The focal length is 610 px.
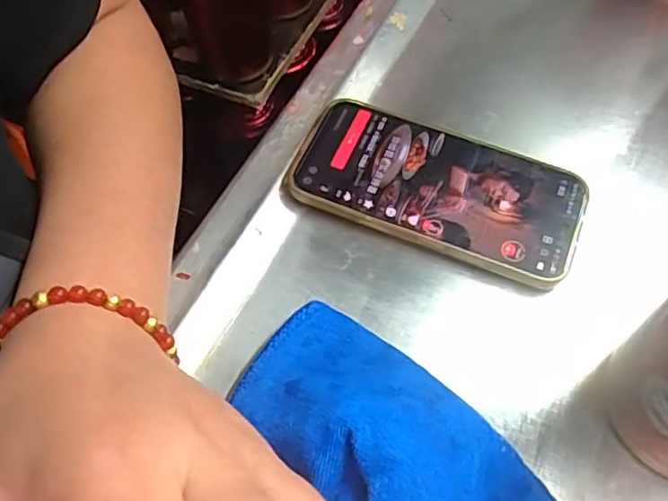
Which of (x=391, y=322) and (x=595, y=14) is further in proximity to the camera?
(x=595, y=14)

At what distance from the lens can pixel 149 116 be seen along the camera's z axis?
29.5cm

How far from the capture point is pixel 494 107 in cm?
37.6

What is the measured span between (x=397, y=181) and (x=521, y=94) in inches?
4.34

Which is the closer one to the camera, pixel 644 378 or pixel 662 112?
pixel 644 378

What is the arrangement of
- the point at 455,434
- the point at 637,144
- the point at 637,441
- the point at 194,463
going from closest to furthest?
the point at 194,463
the point at 455,434
the point at 637,441
the point at 637,144

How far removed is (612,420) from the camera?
0.890ft

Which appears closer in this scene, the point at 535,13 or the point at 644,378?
the point at 644,378

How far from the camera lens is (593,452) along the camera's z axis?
0.280m

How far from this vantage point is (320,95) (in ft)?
1.234

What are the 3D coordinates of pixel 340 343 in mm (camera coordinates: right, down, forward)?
(3, 44, 286)

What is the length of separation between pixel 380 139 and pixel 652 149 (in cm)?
16.8

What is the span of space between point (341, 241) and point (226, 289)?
6.8 centimetres

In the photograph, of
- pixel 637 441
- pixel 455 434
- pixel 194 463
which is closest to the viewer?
pixel 194 463

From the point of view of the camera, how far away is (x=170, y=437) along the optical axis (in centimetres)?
14.8

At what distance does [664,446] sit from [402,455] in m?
0.120

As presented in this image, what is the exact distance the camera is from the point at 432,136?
1.163 ft

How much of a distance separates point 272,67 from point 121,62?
1.066ft

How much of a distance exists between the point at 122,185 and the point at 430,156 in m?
0.174

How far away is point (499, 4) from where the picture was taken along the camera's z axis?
1.363 ft

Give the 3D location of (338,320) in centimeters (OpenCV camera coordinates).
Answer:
(0.2, 3.4, 29.5)

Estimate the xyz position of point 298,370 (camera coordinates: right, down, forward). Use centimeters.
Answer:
(-1.6, 5.4, 27.6)

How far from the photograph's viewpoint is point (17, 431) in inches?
5.92
